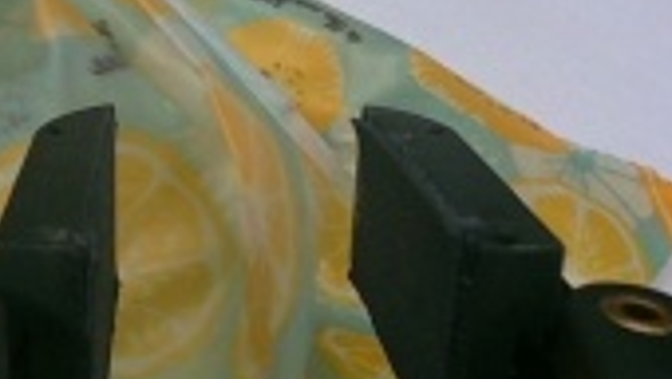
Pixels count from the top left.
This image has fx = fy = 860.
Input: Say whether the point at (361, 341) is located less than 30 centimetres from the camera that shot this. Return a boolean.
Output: True
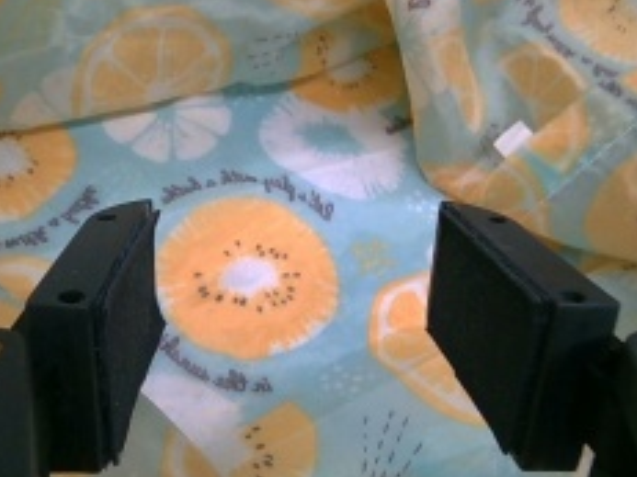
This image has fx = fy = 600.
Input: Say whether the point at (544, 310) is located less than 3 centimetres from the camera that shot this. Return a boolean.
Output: False
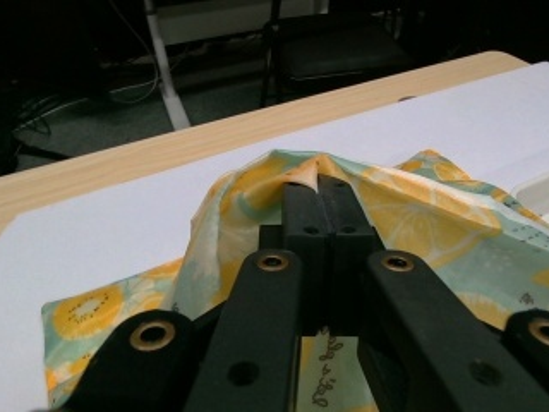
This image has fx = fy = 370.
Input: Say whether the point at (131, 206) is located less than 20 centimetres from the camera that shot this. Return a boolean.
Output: False
